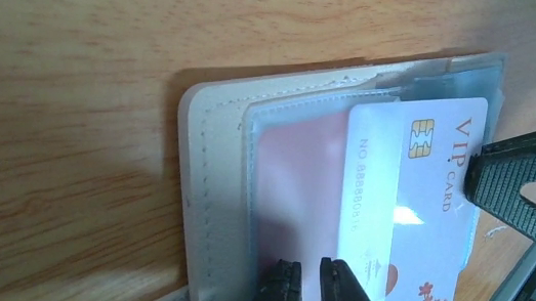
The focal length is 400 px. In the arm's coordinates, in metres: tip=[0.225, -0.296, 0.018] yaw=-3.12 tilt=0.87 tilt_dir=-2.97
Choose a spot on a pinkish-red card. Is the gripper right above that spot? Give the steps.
Pinkish-red card: at (292, 174)
Spot straight below the gripper: (301, 276)
Error right in the image ~ 0.000 m
Error up in the image ~ 0.026 m
Image right, in the arm's axes = (cos(yaw), sin(yaw)) = (cos(-3.12), sin(-3.12)) = (-1.000, -0.022)
Image up, in the arm's axes = (-sin(yaw), cos(yaw)) = (0.022, -1.000)
Move = error right * image right + error up * image up = 0.000 * (-1.000, -0.022) + 0.026 * (0.022, -1.000) = (0.001, -0.026) m
Target = tip + move = (0.225, -0.296) + (0.001, -0.026) = (0.226, -0.322) m
Length of the move = sqrt(0.001**2 + (-0.026)**2) = 0.026 m
Lined up (within 0.02 m)? 0.026 >= 0.02, so no
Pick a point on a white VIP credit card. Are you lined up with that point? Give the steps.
White VIP credit card: at (415, 205)
Spot straight below the gripper: (301, 276)
Error right in the image ~ 0.043 m
Error up in the image ~ 0.005 m
Image right, in the arm's axes = (cos(yaw), sin(yaw)) = (cos(-3.12), sin(-3.12)) = (-1.000, -0.022)
Image up, in the arm's axes = (-sin(yaw), cos(yaw)) = (0.022, -1.000)
Move = error right * image right + error up * image up = 0.043 * (-1.000, -0.022) + 0.005 * (0.022, -1.000) = (-0.043, -0.006) m
Target = tip + move = (0.225, -0.296) + (-0.043, -0.006) = (0.182, -0.302) m
Length of the move = sqrt((-0.043)**2 + (-0.006)**2) = 0.043 m
Lined up (within 0.02 m)? 0.043 >= 0.02, so no
